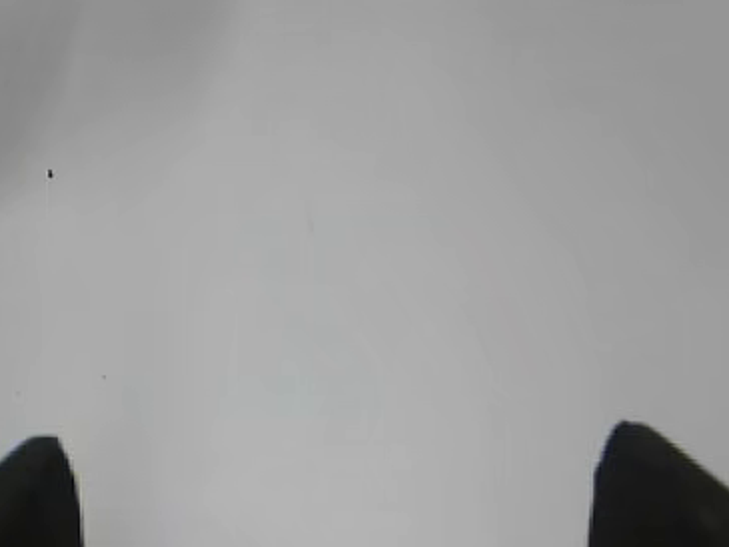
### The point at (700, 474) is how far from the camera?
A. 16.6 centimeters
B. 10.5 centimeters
B. 10.5 centimeters

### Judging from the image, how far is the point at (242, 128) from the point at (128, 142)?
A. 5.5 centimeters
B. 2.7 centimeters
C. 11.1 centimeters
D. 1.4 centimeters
A. 5.5 centimeters

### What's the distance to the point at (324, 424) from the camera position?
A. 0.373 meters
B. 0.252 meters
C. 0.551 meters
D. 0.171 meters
A. 0.373 meters

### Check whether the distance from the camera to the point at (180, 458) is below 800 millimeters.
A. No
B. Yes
B. Yes

